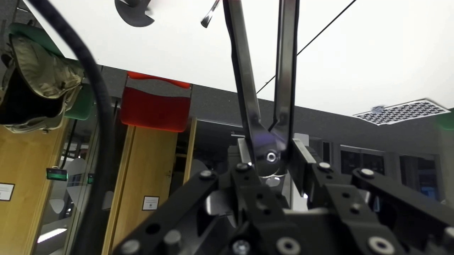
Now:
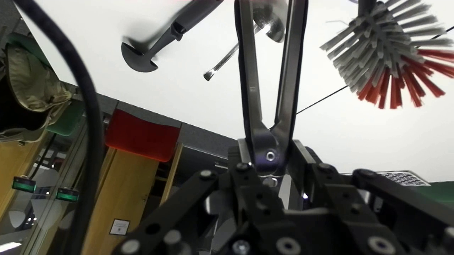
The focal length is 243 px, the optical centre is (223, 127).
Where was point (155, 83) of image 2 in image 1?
[154, 40]
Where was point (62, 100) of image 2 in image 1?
[73, 84]
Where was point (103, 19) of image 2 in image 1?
out of view
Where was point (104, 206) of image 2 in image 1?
[133, 185]
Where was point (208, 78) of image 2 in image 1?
[205, 25]
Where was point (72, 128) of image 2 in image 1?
[88, 112]
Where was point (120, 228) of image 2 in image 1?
[151, 204]
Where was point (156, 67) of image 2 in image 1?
[152, 20]
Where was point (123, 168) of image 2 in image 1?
[143, 149]
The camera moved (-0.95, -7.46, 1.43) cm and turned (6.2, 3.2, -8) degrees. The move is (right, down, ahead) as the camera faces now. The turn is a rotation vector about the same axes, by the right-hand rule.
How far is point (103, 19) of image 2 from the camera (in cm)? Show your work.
In image 1: out of view, so can't triangulate
Depth ≈ 52.6 cm
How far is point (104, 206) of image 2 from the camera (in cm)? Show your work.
In image 1: (133, 185)
Lens distortion: small
Corrected for the turn = (133, 185) rotated by (-6.2, -3.2, 8) degrees = (105, 200)
Disparity in y = 200 − 206 = -6 px, too small to triangulate
Depth ≈ 359.4 cm
